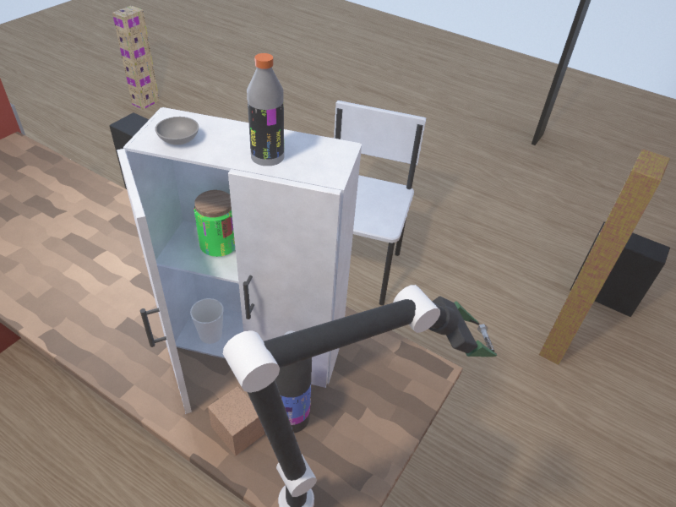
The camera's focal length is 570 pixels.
how far away is the surface at (583, 483) from the camera in this shot
Measure in m. About 2.25 m.
i need the depth for the jar at (215, 223)
Measure in m. About 1.22 m.
Please tell me the depth of the bottle at (265, 113) as seen from the camera. Measure in m. About 0.97 m.
From where the camera stands, is the cup at (206, 314) or the box at (236, 420) closer? The box.
Camera distance of the surface at (239, 442), in m? About 1.26 m.
Does the surface at (100, 360) or the surface at (198, 118) sit farther from the camera? The surface at (100, 360).
What's the camera depth reading for the surface at (228, 306), in m? About 1.57 m.
